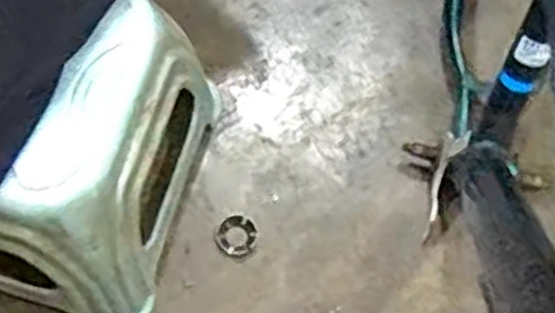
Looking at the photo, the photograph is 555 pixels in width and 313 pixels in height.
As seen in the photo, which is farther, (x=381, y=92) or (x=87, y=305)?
(x=381, y=92)

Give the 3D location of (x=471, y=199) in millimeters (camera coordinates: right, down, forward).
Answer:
(182, 40, 806)

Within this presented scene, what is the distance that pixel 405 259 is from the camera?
32.18 inches

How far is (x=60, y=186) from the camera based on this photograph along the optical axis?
59.6 cm

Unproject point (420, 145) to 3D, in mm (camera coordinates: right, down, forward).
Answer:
(141, -12, 842)

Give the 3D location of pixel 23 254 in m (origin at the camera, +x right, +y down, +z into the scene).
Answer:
(-0.197, 0.076, 0.626)

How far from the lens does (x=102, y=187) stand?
614 mm

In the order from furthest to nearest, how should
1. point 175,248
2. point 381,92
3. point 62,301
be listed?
point 381,92 > point 175,248 > point 62,301

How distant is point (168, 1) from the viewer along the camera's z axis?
0.903 m

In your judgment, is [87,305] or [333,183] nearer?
[87,305]

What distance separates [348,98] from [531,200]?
20.7 centimetres

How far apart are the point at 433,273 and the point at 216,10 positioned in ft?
1.183

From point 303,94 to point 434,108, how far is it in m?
0.135

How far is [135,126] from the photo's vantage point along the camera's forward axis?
0.633 meters

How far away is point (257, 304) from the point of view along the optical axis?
2.595 feet

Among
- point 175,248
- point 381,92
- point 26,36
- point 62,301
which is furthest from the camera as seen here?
point 381,92

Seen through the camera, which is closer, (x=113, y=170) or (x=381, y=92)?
(x=113, y=170)

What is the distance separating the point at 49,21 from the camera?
61.3cm

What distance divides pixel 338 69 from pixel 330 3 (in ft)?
0.295

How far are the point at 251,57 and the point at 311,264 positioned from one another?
0.769ft

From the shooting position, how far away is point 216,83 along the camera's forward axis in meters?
0.872

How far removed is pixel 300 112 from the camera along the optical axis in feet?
2.860

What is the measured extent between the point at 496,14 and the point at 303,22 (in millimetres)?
204
